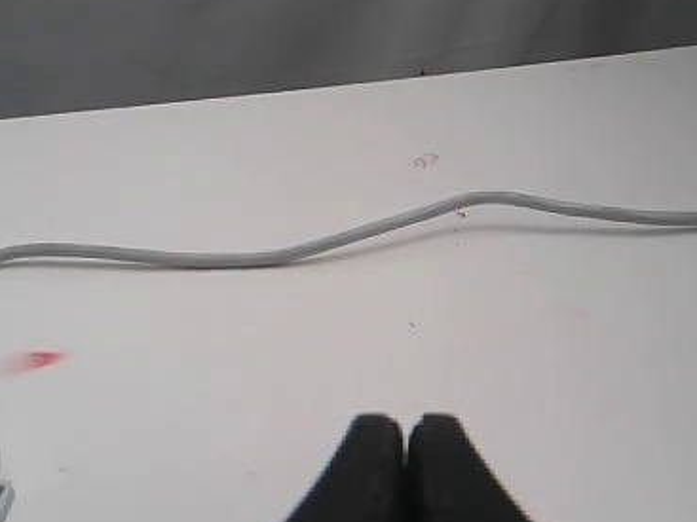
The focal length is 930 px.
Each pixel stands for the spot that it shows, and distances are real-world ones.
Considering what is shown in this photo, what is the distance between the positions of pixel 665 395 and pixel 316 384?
146mm

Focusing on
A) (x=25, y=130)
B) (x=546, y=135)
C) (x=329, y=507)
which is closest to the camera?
(x=329, y=507)

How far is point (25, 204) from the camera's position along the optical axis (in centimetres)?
57.4

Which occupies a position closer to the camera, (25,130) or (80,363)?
(80,363)

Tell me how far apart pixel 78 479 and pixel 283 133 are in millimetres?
305

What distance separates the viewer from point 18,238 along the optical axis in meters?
0.54

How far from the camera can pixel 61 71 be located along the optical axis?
3.147ft

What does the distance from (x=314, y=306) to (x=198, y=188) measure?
150 millimetres

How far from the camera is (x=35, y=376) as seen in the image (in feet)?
1.42

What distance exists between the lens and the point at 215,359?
0.43 meters

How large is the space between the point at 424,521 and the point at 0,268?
0.47m

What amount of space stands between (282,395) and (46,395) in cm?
10.6

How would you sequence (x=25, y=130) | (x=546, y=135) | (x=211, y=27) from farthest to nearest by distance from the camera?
(x=211, y=27)
(x=25, y=130)
(x=546, y=135)

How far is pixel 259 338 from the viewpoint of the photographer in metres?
0.44

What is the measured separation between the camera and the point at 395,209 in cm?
52.3

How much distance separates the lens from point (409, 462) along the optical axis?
0.333ft

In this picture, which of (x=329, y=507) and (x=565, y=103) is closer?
(x=329, y=507)

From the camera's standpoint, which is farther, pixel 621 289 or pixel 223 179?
pixel 223 179

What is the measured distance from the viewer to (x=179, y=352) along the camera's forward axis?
17.20 inches

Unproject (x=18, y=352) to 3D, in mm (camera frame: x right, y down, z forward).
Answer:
(-155, 43, 451)

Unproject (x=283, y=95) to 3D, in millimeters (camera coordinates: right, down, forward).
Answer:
(-46, -118, 672)

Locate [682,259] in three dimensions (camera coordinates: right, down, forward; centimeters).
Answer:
(16.4, -0.1, 45.5)

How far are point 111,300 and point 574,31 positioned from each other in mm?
649
